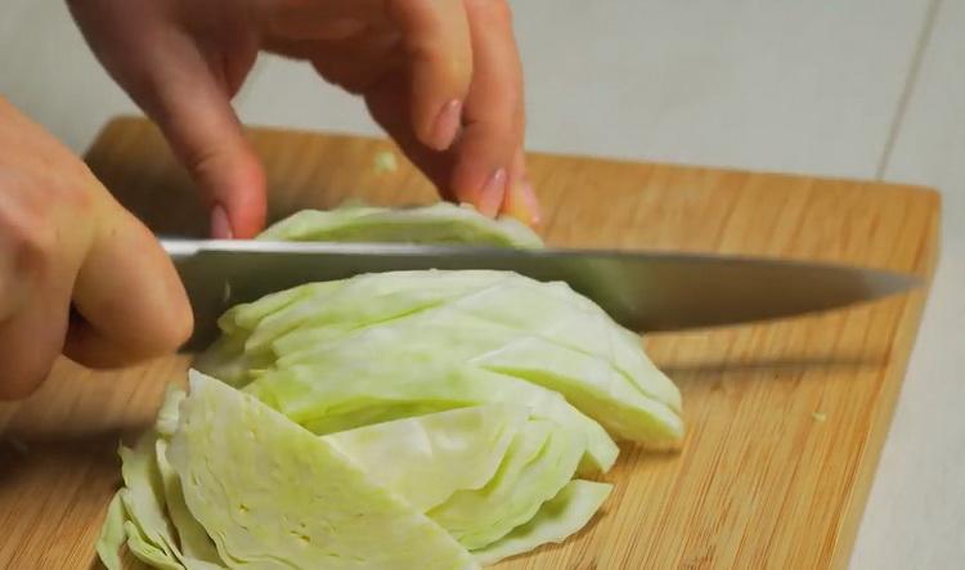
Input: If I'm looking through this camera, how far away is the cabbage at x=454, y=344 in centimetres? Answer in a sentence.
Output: The photo places the cabbage at x=454, y=344 at a depth of 54.1 cm.
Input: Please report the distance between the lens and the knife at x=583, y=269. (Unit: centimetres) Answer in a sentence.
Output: From the viewpoint of this photo, the knife at x=583, y=269 is 56.3 cm away.
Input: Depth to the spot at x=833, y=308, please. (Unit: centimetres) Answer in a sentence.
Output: In this image, the depth of the spot at x=833, y=308 is roughly 57.3 cm.
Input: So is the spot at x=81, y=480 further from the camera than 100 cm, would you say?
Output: no
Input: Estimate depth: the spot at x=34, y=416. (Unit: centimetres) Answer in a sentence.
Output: The camera sees the spot at x=34, y=416 at a depth of 57.0 cm.
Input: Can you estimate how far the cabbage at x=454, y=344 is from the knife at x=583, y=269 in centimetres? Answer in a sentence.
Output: Taking depth into account, the knife at x=583, y=269 and the cabbage at x=454, y=344 are 4.5 cm apart.
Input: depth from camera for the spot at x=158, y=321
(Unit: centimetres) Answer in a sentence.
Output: From where the picture was taken, the spot at x=158, y=321 is about 50.9 cm away.
